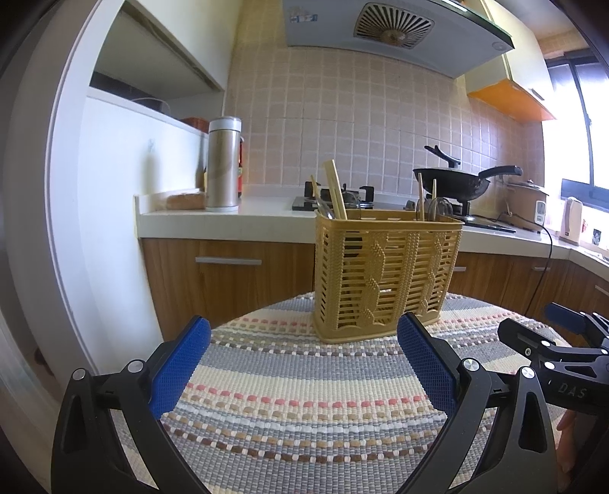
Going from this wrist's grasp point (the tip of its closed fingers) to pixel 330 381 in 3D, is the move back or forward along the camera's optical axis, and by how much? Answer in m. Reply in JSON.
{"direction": "forward", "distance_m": 0.074}

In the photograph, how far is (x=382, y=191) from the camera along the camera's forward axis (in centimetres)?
100.5

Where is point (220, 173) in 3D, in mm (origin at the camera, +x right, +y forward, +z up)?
(-173, 436, 161)

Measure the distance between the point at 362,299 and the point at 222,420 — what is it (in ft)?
0.619

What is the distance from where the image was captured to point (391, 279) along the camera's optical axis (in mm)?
245

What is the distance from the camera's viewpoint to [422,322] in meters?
0.283

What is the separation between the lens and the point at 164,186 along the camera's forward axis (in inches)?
20.81

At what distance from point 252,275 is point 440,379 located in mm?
437

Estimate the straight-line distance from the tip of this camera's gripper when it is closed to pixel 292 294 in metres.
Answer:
0.360

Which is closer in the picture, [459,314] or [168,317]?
[459,314]

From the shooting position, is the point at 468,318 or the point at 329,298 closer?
the point at 329,298

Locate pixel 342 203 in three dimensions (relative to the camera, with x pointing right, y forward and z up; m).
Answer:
(0.044, 0.269, 0.057)

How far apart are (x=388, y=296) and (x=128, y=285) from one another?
499 millimetres

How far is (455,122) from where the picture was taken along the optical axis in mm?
897

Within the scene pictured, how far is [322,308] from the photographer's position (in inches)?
10.41

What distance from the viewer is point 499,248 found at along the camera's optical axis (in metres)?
0.457

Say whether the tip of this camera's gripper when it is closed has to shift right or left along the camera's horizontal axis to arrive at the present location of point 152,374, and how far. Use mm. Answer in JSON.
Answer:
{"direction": "left", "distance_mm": 52}

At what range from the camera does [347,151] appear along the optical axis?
954 mm

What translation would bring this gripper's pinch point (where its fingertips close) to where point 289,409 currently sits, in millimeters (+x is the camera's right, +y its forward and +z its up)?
(-14, 41, -103)

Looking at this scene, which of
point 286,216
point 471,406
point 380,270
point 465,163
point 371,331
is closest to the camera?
point 471,406

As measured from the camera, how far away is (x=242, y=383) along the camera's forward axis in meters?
0.197

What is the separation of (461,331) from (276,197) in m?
0.741

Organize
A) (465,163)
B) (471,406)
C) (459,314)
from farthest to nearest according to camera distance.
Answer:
1. (465,163)
2. (459,314)
3. (471,406)

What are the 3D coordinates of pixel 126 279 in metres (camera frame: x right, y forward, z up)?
(-0.382, 0.394, -0.058)

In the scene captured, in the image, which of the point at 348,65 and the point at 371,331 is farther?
the point at 348,65

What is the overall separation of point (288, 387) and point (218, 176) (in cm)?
40.5

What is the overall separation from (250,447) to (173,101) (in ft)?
4.137
